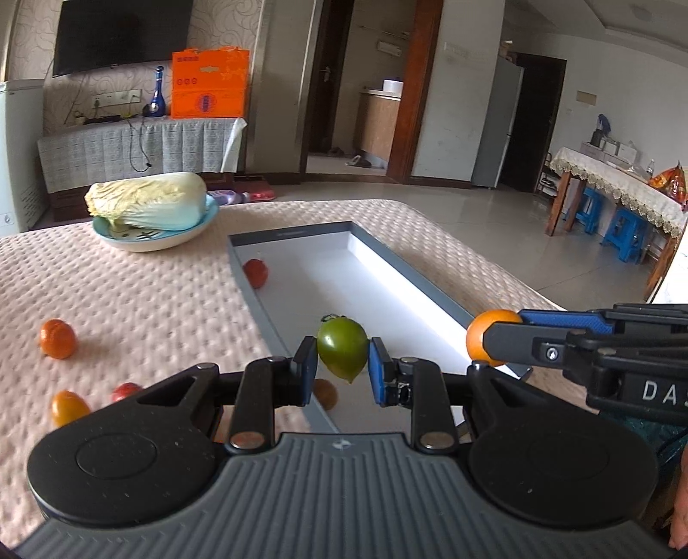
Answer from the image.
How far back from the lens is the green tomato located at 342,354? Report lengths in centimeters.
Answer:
It's about 14.4cm away.
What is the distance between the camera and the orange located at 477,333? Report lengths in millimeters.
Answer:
About 154mm from the camera.
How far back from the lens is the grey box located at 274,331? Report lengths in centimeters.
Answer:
About 23.6cm.
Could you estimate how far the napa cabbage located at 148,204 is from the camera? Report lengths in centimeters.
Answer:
The napa cabbage located at 148,204 sits about 38.0cm away.
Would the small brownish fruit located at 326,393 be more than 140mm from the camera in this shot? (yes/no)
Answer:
Yes
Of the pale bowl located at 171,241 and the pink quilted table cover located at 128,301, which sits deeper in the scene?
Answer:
The pale bowl sits farther back.
